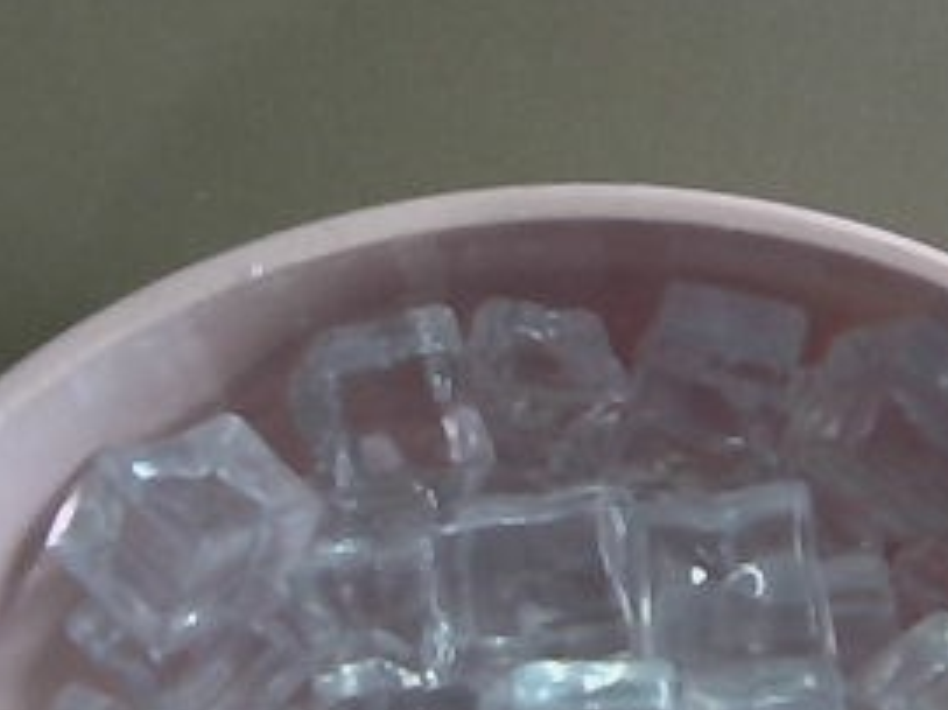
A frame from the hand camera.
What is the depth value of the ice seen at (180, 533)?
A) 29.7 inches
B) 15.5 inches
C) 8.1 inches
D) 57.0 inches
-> C
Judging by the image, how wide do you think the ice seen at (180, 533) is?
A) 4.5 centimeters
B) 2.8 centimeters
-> B
